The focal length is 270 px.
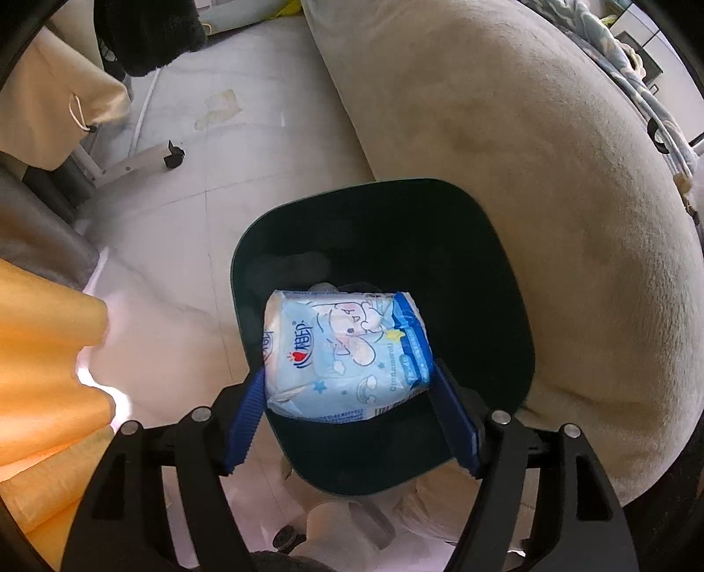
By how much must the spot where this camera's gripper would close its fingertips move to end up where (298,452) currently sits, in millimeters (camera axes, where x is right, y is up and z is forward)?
(-35, -76, 30)

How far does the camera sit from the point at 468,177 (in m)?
0.216

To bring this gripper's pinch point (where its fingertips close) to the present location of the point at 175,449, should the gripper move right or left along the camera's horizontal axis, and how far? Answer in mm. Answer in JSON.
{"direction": "left", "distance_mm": 47}

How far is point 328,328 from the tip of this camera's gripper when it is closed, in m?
0.027

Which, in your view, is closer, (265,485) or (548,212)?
(548,212)

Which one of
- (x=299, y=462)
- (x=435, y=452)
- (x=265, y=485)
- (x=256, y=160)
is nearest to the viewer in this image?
(x=299, y=462)

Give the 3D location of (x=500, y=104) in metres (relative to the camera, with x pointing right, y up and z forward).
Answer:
(0.125, 0.154, 0.158)

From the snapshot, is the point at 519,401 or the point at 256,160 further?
the point at 256,160

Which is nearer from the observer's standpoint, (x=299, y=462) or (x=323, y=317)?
(x=323, y=317)

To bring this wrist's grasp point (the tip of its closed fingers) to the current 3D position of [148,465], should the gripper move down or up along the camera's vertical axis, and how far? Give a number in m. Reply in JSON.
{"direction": "down", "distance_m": 0.017}

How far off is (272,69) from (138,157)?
45.9cm

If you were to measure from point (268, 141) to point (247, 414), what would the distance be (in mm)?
581

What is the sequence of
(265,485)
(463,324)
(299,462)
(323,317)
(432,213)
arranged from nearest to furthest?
(323,317) < (299,462) < (432,213) < (463,324) < (265,485)

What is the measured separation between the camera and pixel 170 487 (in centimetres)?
33.3

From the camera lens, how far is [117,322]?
1.240 ft

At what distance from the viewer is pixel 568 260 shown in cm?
14.5

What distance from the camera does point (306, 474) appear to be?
0.146m

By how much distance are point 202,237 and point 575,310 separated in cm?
54.0

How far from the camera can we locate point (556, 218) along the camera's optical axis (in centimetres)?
14.7

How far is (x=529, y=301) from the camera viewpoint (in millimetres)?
187

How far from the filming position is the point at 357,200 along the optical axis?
0.688 ft

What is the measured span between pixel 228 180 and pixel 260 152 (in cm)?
9.4

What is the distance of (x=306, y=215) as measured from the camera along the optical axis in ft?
0.677

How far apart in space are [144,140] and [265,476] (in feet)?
2.662

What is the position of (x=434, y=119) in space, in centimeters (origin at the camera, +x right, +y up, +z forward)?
(8.9, 18.0, 23.2)

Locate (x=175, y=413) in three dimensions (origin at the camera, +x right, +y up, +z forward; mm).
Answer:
(-310, -219, 372)

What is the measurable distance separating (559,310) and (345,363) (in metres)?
0.169
